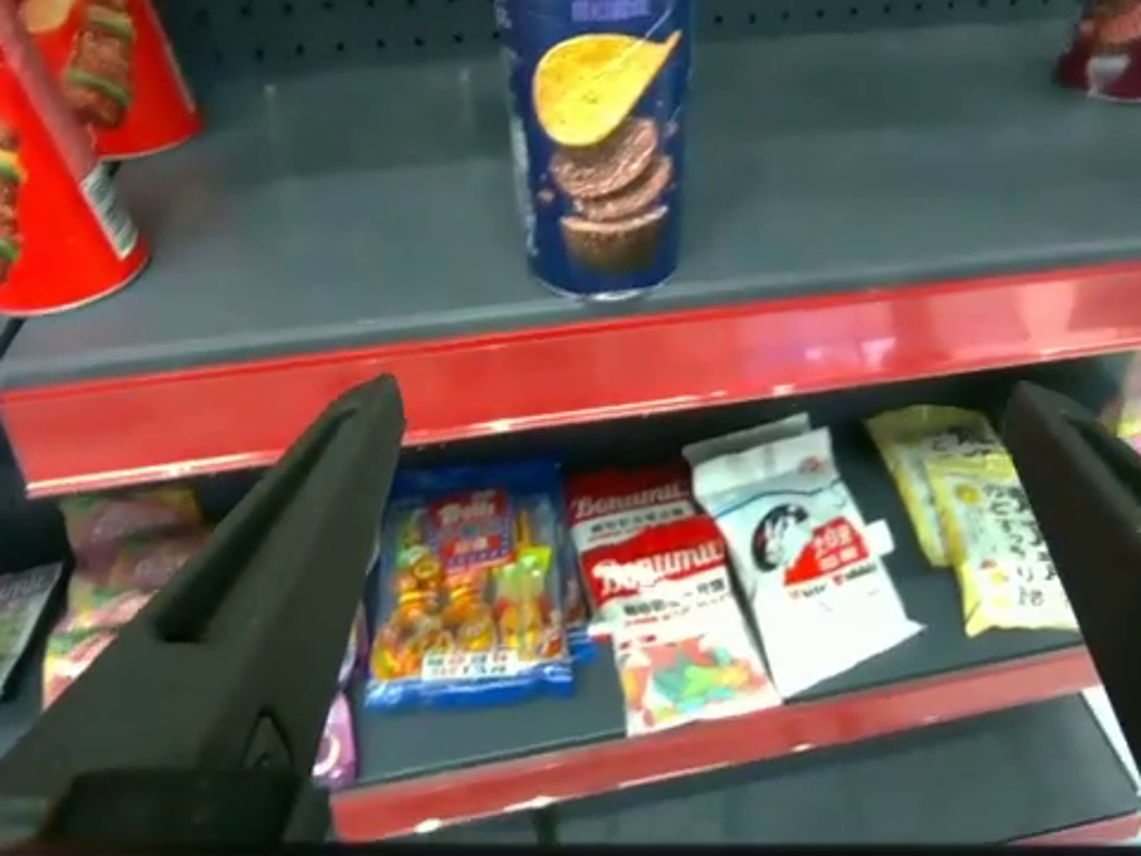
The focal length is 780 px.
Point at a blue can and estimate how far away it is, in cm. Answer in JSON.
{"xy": [595, 51], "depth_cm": 24.8}
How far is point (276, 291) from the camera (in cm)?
31.8
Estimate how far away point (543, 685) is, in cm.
60.9
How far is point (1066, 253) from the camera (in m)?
0.342
